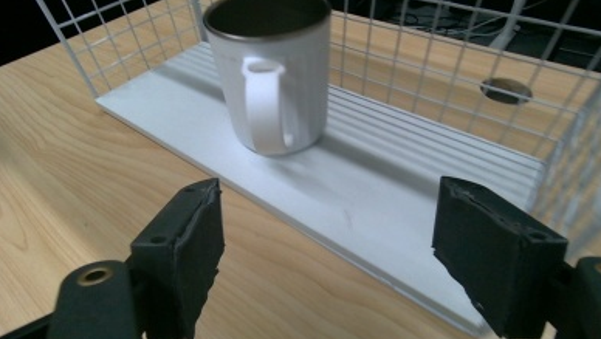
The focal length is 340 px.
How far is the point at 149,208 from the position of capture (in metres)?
0.266

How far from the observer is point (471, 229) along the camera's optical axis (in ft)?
0.274

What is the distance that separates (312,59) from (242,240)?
0.441ft

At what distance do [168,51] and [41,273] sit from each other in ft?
1.028

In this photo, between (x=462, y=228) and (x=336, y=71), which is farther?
(x=336, y=71)

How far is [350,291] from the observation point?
0.212 meters

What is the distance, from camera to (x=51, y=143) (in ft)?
1.080

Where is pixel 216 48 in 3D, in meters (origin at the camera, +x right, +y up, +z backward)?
(-0.055, 0.078, -0.219)

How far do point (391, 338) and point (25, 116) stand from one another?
1.383 ft

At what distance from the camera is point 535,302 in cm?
7.1

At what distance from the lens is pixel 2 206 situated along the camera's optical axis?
27.6 centimetres

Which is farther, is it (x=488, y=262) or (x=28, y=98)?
(x=28, y=98)

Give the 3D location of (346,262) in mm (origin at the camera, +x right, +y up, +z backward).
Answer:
(31, -63, -226)

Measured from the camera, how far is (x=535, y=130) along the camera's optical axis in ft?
1.003

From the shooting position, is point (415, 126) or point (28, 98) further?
point (28, 98)

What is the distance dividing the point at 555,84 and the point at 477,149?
0.162m

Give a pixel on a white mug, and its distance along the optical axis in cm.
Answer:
(271, 71), 20.3 cm

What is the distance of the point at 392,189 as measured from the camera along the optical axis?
0.249 metres
